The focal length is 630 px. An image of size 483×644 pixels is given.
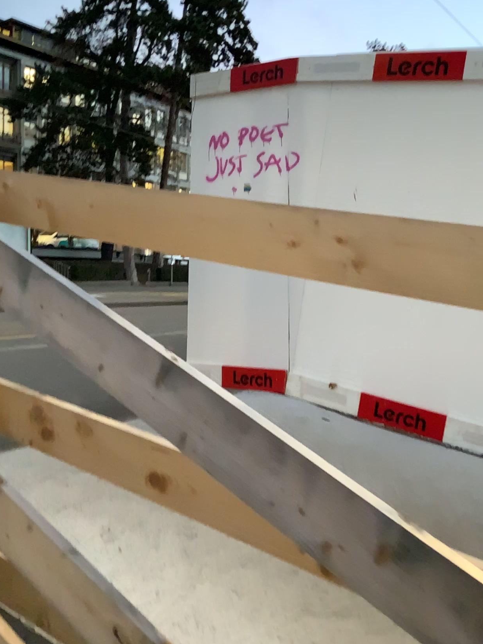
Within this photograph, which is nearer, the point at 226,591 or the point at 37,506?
the point at 226,591

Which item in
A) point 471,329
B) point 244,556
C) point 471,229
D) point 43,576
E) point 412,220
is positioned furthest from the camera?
point 471,329

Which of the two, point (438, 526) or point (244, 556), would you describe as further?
point (438, 526)

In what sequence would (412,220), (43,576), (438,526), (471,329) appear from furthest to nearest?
(471,329)
(438,526)
(43,576)
(412,220)

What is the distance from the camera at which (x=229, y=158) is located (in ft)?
13.6

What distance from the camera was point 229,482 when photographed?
97 cm

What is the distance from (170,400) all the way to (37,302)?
353 millimetres

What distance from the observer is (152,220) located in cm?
128

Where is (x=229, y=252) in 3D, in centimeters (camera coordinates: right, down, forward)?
(-2, -13, 120)

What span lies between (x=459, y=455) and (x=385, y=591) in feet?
8.85

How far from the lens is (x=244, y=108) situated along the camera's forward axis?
4.02m

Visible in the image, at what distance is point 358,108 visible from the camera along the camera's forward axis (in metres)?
3.62

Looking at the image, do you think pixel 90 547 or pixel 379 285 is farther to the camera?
pixel 90 547

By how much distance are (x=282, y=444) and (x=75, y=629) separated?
1.98 ft

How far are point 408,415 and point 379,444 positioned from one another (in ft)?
1.08

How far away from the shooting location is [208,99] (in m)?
4.17

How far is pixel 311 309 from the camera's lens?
393 cm

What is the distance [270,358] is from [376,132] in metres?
1.55

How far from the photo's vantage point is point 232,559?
6.44 ft

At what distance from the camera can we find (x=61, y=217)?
143 centimetres

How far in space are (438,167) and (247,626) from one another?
2.60 meters

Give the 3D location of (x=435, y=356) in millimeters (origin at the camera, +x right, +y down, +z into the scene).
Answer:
(1081, 189, 3494)

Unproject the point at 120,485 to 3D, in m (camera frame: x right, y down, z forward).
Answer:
(-0.27, 0.36, 1.40)
